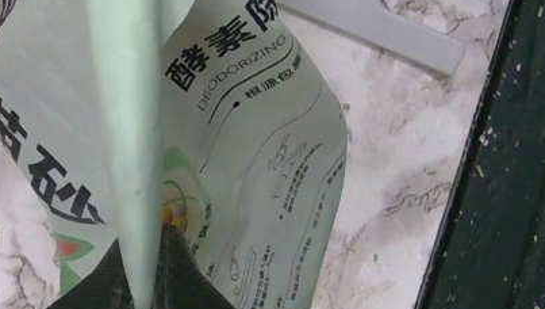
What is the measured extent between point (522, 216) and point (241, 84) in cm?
24.4

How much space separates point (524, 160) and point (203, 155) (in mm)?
248

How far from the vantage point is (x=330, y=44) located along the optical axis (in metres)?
0.35

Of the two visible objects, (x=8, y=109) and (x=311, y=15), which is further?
(x=311, y=15)

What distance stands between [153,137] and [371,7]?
267 millimetres

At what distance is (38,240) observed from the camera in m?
0.33

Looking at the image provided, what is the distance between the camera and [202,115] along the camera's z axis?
16.1cm

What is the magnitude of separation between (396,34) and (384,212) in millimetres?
102

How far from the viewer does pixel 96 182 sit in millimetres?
137

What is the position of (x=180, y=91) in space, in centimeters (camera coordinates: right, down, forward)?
(-2.4, -1.6, 14.8)

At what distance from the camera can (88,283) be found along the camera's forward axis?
98mm

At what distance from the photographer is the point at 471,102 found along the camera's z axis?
1.167ft

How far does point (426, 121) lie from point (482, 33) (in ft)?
0.20

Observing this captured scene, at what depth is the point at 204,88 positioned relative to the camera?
156 mm

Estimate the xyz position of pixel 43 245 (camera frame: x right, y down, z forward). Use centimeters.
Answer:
(-13.5, 5.4, 32.9)

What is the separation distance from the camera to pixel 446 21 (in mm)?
358

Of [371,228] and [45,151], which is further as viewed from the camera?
[371,228]

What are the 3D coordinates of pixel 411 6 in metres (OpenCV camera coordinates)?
(0.079, -0.086, 0.357)

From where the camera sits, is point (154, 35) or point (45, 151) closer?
point (154, 35)

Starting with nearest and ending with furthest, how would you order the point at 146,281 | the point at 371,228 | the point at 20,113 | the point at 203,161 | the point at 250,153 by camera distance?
the point at 146,281
the point at 20,113
the point at 203,161
the point at 250,153
the point at 371,228

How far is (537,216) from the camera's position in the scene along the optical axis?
35.3 cm

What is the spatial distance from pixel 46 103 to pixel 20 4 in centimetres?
2.3

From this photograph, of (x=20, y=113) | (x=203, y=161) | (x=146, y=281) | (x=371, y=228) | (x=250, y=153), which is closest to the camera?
(x=146, y=281)
